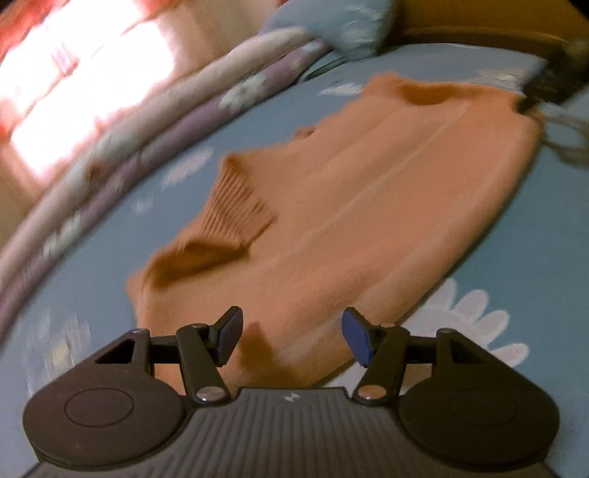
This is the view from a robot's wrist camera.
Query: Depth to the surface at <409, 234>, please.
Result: ~18.1 centimetres
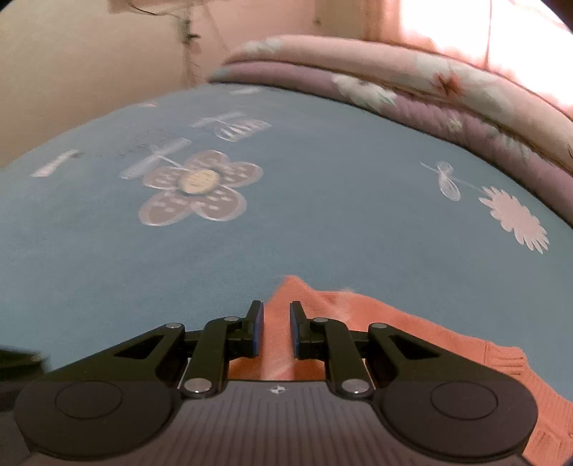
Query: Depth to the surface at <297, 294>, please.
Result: ~19.1 centimetres
